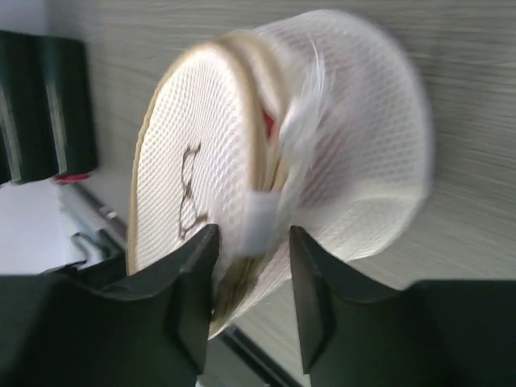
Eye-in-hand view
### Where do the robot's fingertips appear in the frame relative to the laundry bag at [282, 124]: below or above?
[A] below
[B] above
[A]

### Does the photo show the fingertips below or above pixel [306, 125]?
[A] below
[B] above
[A]

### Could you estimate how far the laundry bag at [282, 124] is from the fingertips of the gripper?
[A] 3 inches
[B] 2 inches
[B]

